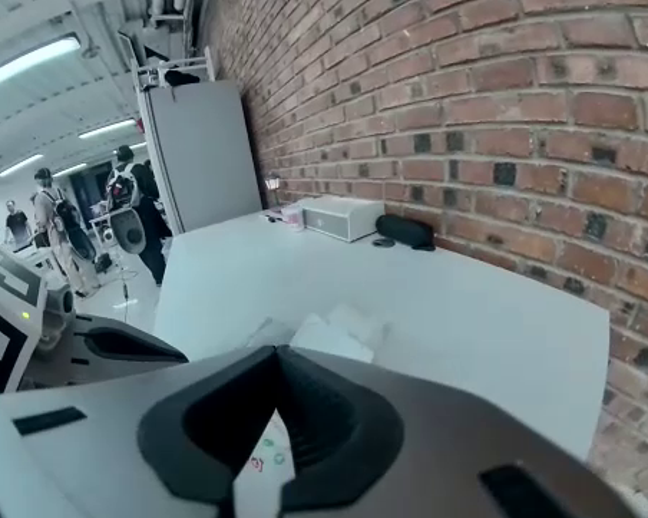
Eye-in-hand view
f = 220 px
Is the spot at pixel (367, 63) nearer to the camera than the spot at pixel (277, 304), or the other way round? the spot at pixel (277, 304)
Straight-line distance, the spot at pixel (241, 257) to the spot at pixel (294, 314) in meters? 0.292 meters
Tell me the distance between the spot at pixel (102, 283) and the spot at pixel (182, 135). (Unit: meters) 2.558 meters
